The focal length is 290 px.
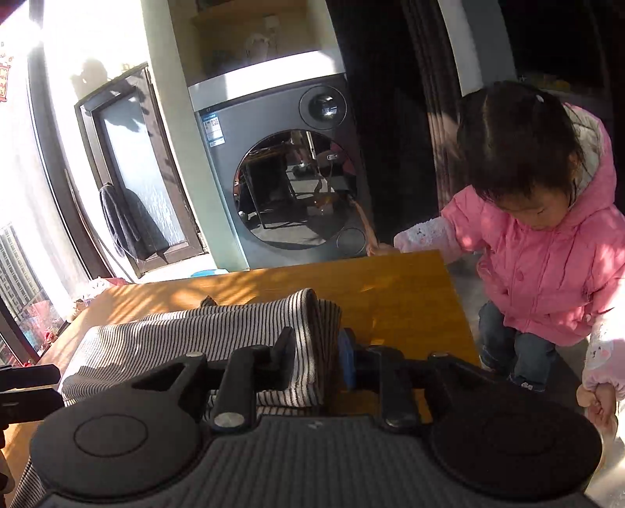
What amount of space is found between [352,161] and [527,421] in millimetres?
1211

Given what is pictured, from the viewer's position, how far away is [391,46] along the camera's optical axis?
957 millimetres

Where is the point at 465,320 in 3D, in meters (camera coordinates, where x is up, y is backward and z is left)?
(-0.045, -0.215, -0.123)

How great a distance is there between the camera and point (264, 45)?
1.24 metres

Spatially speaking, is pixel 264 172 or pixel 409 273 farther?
pixel 264 172

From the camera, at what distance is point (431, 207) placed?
1319 mm

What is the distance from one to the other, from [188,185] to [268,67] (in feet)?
2.00

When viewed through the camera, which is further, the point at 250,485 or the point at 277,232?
the point at 277,232

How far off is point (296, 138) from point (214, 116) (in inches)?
13.58

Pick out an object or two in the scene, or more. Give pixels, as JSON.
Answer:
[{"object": "pink jacket", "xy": [547, 254]}]

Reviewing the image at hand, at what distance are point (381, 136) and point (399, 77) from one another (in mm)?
292

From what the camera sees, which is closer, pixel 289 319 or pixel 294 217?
pixel 289 319

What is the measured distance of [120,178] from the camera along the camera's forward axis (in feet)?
3.69

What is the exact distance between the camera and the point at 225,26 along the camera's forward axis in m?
1.27

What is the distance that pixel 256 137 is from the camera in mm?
1058

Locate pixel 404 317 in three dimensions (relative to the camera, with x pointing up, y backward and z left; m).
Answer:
(-0.044, -0.239, -0.076)

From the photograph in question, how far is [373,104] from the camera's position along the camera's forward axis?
3.519 feet

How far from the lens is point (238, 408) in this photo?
60mm
